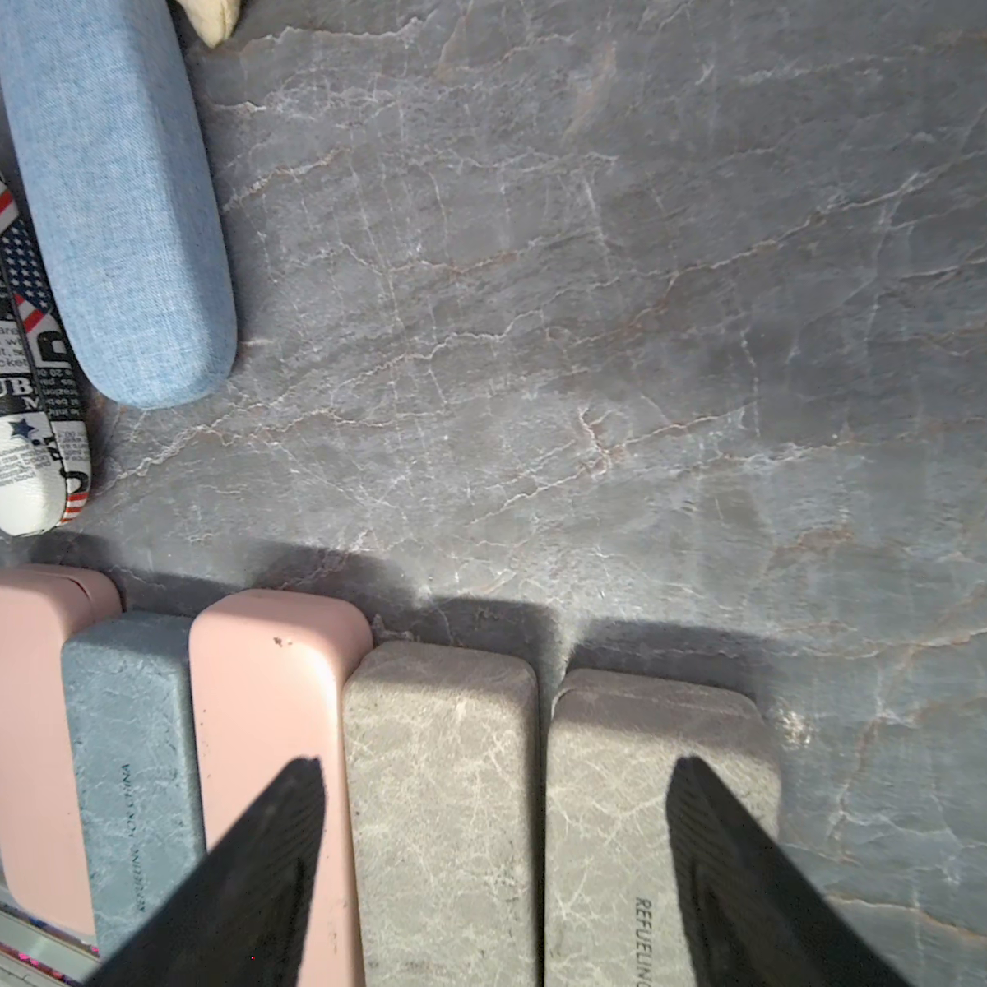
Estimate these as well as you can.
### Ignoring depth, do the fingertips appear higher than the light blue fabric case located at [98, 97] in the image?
no

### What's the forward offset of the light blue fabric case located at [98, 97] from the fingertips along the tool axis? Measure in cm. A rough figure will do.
15

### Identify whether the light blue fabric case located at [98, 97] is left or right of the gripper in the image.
left

